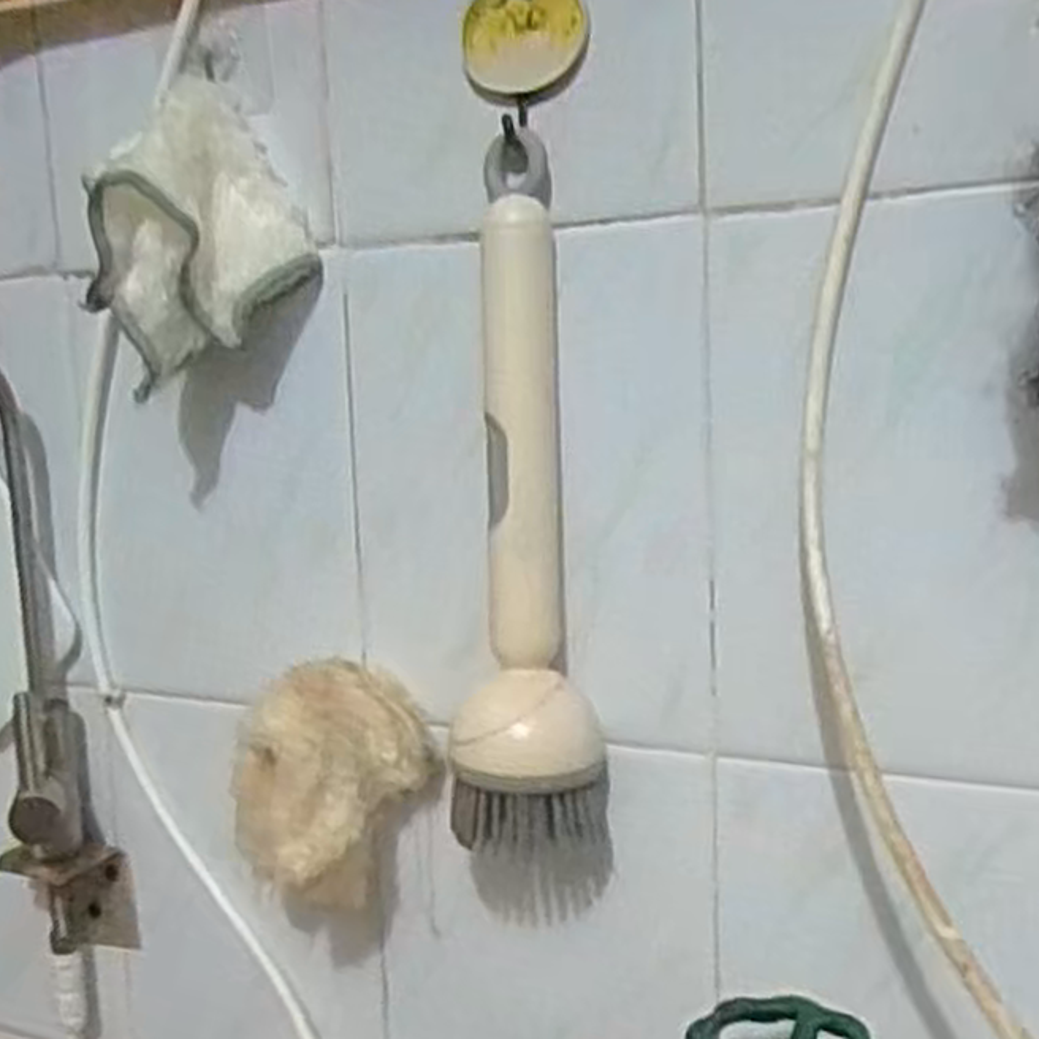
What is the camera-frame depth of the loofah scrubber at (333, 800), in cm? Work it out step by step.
Edges: (333, 657), (333, 910)
Physical size parallel to the image plane ≈ 10.3 cm
Size in pixels = 910 - 657 = 253 px
Focal length ≈ 1210 px
Distance from the camera = focal length * physical size / size in pixels = 1210 * 10.3 / 253 = 49.3 cm
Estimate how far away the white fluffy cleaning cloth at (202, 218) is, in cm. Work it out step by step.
Edges: (127, 141), (242, 345)
Physical size parallel to the image plane ≈ 9.5 cm
Size in pixels = sqrt((242 - 127)^2 + (345 - 141)^2) = 234 px
Distance from the camera = focal length * physical size / size in pixels = 1210 * 9.5 / 234 = 49.1 cm
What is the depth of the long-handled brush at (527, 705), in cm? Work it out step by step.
Edges: (518, 116), (518, 853)
Physical size parallel to the image plane ≈ 27.7 cm
Size in pixels = 853 - 116 = 737 px
Distance from the camera = focal length * physical size / size in pixels = 1210 * 27.7 / 737 = 45.5 cm
